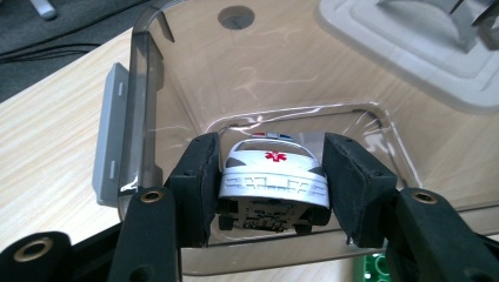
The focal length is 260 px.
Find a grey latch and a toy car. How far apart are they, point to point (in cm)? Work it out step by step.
Grey latch: at (111, 126), depth ≈ 14.2 cm
Toy car: at (274, 194), depth ≈ 8.9 cm
Difference in the image plane ≈ 9.0 cm
Depth difference = 14.2 - 8.9 = 5.3 cm
Straight-line distance = √(difference in the image plane² + depth difference²) = √(9.0² + 5.3²) = 10.4 cm
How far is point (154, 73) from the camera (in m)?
0.149
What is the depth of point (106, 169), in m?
0.129
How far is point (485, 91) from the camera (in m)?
0.274
